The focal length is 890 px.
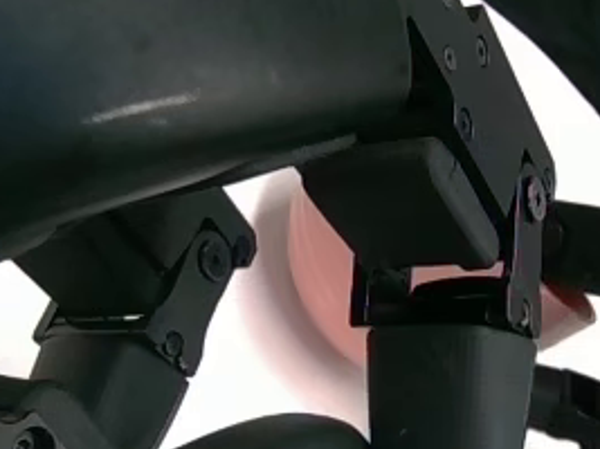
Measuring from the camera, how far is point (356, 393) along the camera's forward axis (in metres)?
0.349

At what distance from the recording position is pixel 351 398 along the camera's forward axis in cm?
34.6

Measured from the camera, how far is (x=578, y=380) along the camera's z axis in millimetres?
294

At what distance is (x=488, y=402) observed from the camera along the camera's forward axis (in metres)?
0.131

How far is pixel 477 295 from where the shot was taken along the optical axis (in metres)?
0.137
